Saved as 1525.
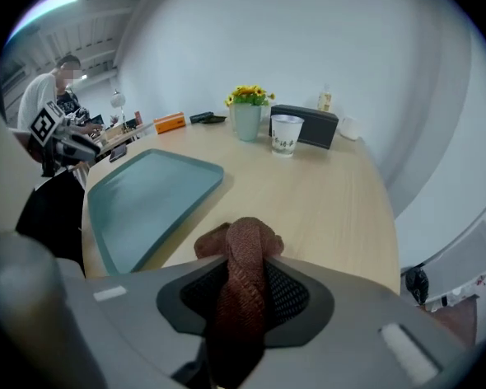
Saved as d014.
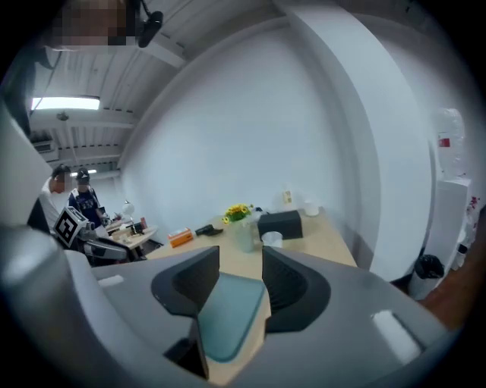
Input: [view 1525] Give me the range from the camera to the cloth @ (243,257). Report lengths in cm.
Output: Approx. 8.9cm.
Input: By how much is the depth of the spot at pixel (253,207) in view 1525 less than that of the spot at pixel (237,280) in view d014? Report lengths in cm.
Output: 14.7cm.
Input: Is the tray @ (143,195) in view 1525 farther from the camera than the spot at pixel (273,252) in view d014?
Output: Yes.
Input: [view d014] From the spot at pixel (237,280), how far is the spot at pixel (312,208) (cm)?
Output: Approx. 61.1cm.
